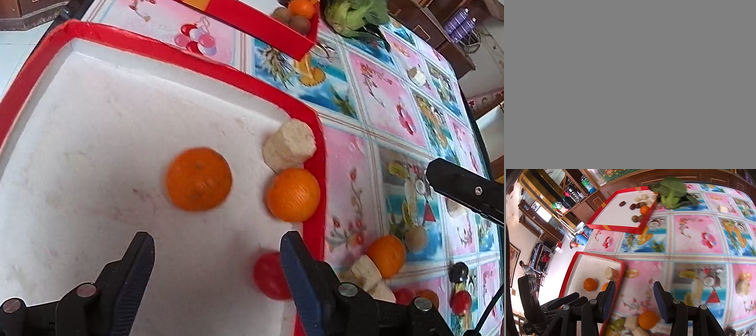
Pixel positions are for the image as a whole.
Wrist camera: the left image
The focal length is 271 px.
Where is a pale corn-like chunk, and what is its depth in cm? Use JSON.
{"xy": [290, 145], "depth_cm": 16.8}
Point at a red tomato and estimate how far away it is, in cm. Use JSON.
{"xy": [268, 276], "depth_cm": 14.1}
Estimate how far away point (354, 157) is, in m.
0.235
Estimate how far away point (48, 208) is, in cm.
13.0
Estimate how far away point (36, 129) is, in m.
0.143
